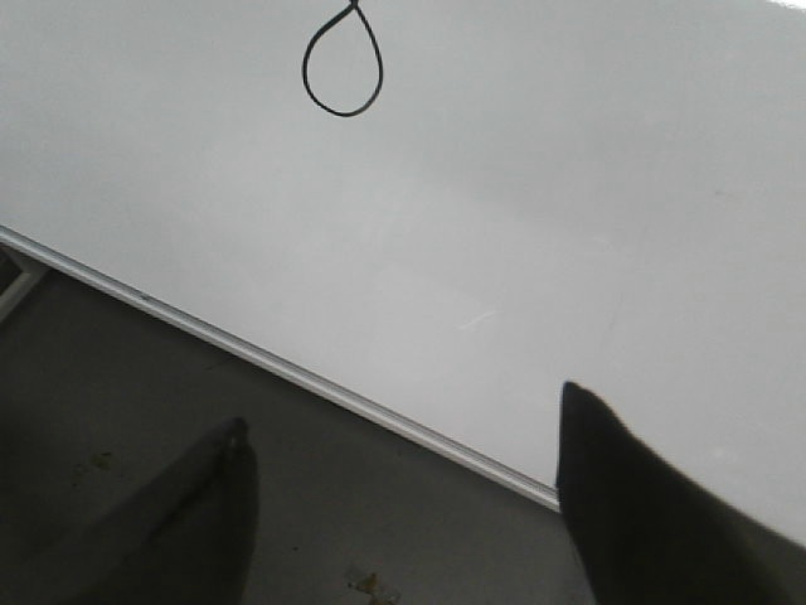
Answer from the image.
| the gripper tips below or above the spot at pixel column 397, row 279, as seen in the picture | Below. |
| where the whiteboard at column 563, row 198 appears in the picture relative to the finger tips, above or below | Above. |
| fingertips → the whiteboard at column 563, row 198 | 289 millimetres. |
